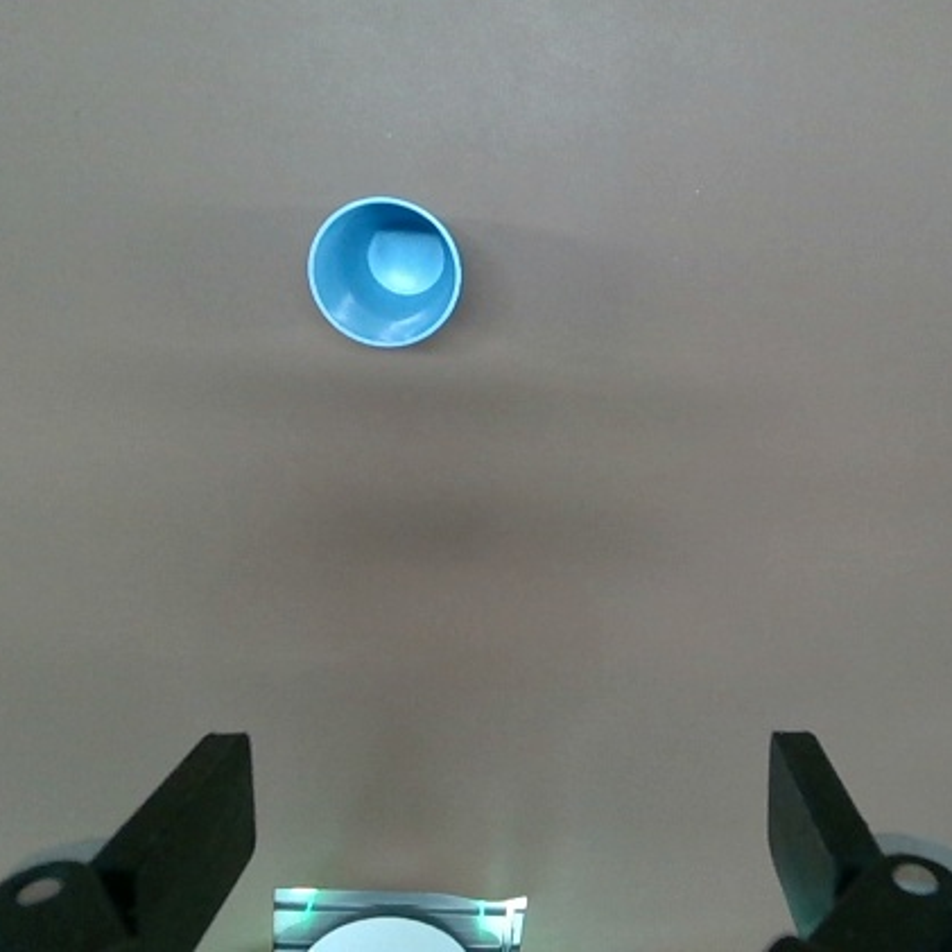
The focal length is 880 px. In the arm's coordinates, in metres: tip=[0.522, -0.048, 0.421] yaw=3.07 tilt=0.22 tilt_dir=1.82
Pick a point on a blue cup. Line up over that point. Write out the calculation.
Blue cup: at (385, 263)
Where the gripper would land: (509, 326)
Error right in the picture ≈ -0.077 m
Error up in the picture ≈ 0.043 m
Picture right, in the arm's axes = (cos(yaw), sin(yaw)) = (cos(3.07), sin(3.07)) = (-0.997, 0.072)
Picture up, in the arm's axes = (-sin(yaw), cos(yaw)) = (-0.072, -0.997)
Move = error right · picture right + error up · picture up = -0.077 · (-0.997, 0.072) + 0.043 · (-0.072, -0.997) = (0.074, -0.048) m
Goal = tip + move = (0.522, -0.048) + (0.074, -0.048) = (0.596, -0.096) m
Distance to move = √(0.074² + (-0.048)²) = 0.088 m
Already lined up (within 0.02 m)? 0.088 ≥ 0.02, so no
